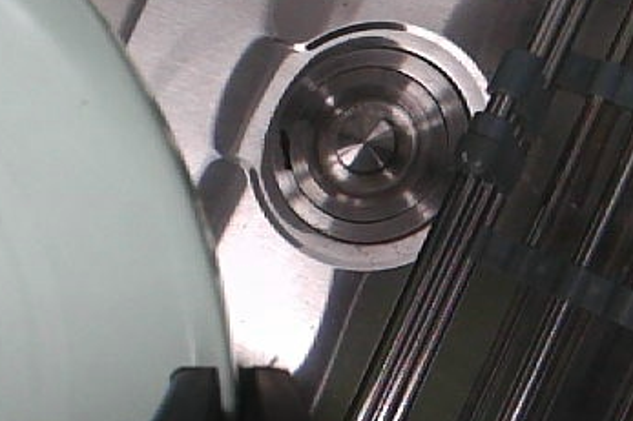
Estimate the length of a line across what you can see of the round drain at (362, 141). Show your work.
True size ≈ 13.4 cm
Endpoints: (314, 253), (412, 29)
Apparent size = √((412 − 314)² + (253 − 29)²) = 244 px
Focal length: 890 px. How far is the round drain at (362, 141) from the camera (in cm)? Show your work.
Distance = focal length × true size ÷ apparent size = 890 × 13.4 ÷ 244 = 48.9 cm
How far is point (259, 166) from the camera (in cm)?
49.9
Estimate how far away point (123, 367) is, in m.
0.131
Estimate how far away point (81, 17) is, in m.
0.119
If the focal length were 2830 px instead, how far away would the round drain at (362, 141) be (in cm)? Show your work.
Distance = focal length × true size ÷ apparent size = 2830 × 13.4 ÷ 244 = 155.4 cm
